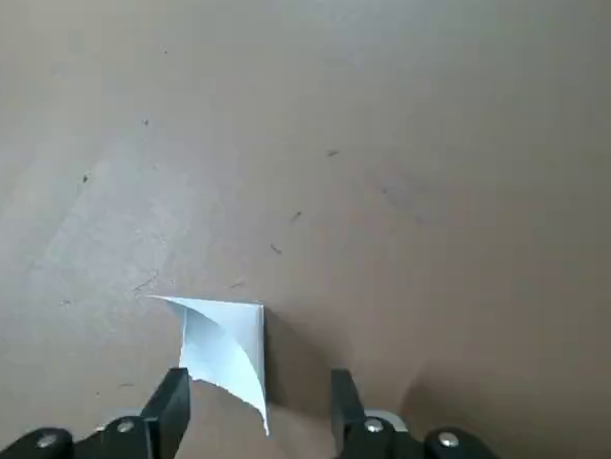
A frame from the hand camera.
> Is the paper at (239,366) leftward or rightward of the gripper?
left
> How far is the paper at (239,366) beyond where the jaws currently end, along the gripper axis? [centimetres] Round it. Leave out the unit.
3
